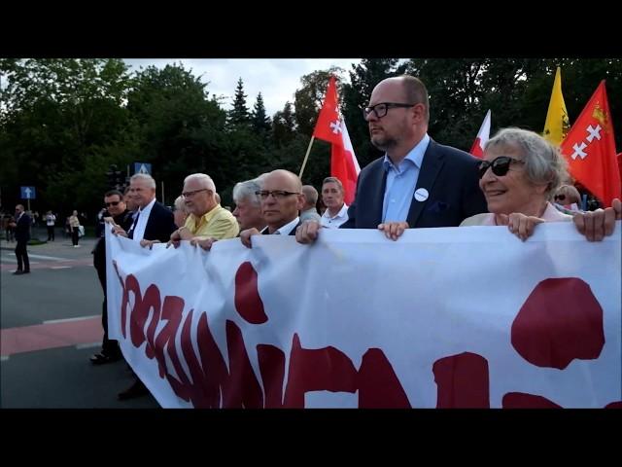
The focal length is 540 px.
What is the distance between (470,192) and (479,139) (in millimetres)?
5365

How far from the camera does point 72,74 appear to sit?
4006 centimetres

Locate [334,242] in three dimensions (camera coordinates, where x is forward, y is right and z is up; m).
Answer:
(2.16, 0.10, -0.04)

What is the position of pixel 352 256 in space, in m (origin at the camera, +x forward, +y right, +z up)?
(2.09, 0.16, -0.09)

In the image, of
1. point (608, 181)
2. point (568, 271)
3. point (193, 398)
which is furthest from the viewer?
point (608, 181)

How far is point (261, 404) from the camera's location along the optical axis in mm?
2393

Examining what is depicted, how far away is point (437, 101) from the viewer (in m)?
28.1

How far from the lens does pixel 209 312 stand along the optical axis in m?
2.72

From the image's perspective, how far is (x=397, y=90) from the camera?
261 cm

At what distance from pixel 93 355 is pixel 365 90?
2701cm

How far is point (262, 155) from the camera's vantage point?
32688 millimetres

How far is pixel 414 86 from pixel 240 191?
1372 mm

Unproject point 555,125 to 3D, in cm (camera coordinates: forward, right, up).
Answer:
(667, 303, 134)

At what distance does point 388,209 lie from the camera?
2639mm

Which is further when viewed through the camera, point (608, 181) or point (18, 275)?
point (18, 275)

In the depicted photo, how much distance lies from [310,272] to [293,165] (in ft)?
93.0

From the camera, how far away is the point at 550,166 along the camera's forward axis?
1.97 m

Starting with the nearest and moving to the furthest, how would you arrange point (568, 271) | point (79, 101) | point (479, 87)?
point (568, 271)
point (479, 87)
point (79, 101)

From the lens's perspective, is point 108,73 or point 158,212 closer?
point 158,212

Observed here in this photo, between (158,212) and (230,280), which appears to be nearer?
(230,280)

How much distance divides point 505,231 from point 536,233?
10 centimetres

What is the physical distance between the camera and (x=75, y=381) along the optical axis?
4.81m

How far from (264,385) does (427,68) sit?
2763 cm
